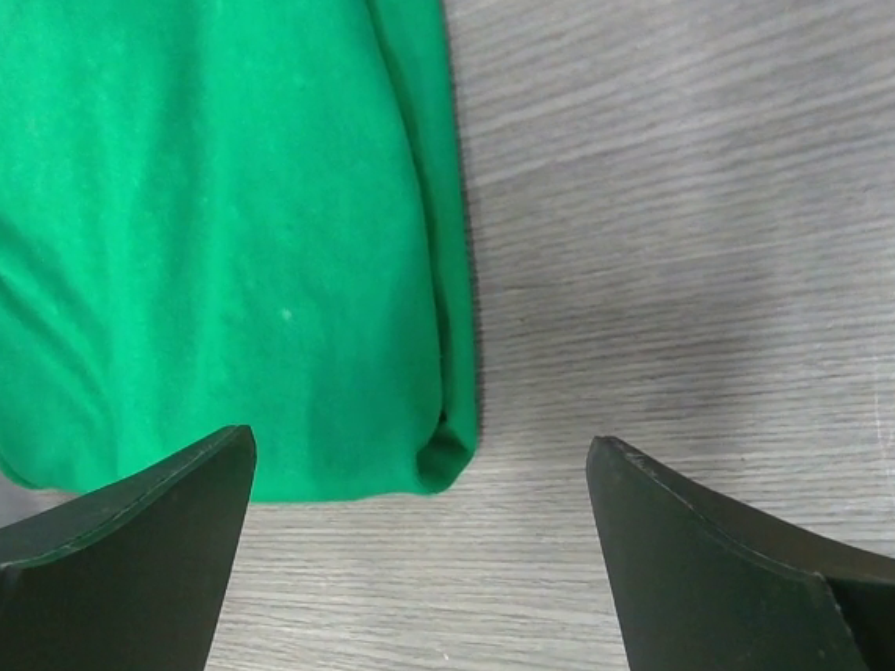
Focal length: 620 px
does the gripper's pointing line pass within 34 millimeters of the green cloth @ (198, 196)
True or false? False
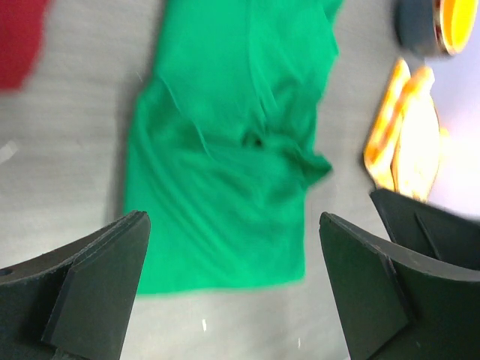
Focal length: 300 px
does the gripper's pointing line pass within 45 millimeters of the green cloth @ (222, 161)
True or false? False
